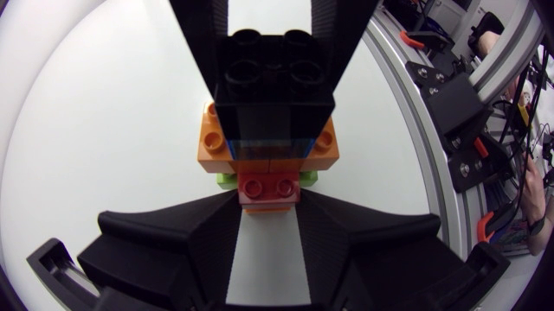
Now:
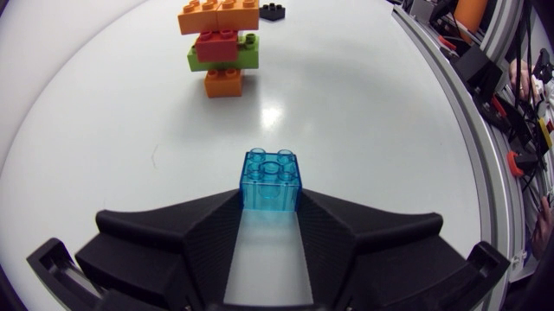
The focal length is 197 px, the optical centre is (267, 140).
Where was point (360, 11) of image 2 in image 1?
[289, 6]
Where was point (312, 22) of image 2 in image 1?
hidden
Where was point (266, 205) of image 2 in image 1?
moved
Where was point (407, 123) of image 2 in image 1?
hidden
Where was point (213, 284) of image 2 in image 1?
on the gripper
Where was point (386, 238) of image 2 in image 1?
on the gripper
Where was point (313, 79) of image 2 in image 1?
hidden
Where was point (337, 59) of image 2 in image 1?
hidden
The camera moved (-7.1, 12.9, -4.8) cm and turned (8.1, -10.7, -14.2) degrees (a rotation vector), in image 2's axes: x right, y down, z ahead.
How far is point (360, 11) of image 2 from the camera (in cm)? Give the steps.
Same point in image 1: (289, 6)
Lens distortion: too large to triangulate
Estimated depth ≈ 35.1 cm
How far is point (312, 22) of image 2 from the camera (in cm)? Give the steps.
Same point in image 1: hidden, so can't triangulate
Estimated depth ≈ 27.8 cm
